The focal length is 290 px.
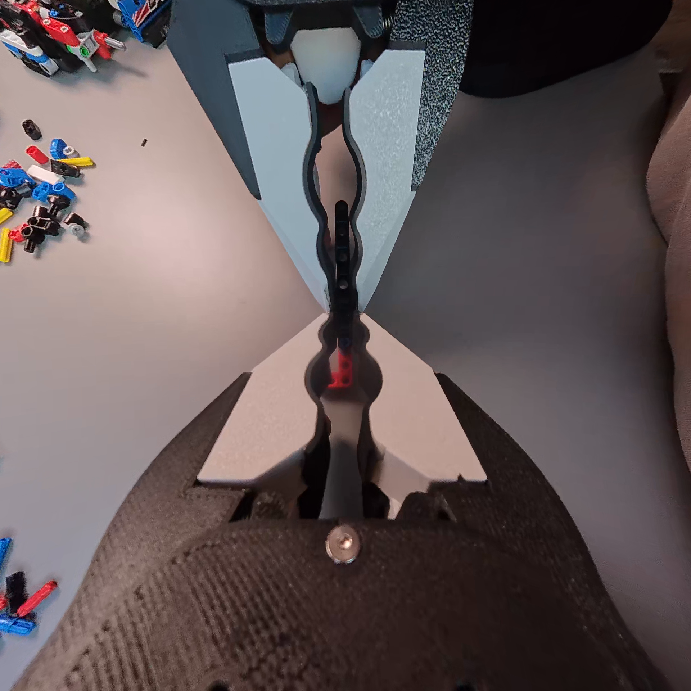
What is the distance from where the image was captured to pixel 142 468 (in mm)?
151

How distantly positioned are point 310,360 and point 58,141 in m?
0.254

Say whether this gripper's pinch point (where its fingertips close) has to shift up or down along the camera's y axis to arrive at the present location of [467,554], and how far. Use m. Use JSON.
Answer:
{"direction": "down", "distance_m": 0.050}

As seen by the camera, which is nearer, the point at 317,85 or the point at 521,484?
the point at 521,484

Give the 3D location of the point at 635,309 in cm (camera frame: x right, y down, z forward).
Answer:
(17.0, -2.1, 17.0)

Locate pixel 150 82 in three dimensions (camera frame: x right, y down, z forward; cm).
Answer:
(-14.9, -20.1, 22.2)

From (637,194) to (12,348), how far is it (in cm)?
39.9

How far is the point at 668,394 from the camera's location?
157mm

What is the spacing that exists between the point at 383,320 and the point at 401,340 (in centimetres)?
1.6

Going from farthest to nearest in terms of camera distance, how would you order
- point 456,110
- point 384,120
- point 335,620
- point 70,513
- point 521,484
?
point 456,110 > point 70,513 > point 384,120 > point 521,484 > point 335,620

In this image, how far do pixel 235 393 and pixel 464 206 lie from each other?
0.608 feet

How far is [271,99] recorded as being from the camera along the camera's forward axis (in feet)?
0.327

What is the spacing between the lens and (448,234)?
0.607 feet

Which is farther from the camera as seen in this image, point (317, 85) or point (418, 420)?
point (317, 85)

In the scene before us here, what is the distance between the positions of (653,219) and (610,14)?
0.516 feet

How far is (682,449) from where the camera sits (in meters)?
0.147

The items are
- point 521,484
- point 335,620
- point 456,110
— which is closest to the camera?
point 335,620

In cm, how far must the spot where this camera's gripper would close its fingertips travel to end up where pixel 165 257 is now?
12.5

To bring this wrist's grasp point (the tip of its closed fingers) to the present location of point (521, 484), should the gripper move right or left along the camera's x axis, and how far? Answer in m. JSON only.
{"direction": "right", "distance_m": 0.039}

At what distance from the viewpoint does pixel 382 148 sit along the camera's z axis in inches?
4.23

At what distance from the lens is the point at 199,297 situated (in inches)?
6.94

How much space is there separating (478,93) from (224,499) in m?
0.291

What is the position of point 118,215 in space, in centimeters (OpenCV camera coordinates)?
(-15.0, -8.6, 19.1)

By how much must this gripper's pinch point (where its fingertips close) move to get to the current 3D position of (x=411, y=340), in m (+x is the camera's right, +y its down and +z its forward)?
(0.038, 0.012, 0.015)

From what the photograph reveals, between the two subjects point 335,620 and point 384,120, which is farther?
point 384,120

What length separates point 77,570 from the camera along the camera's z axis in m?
0.139

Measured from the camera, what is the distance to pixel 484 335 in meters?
0.168
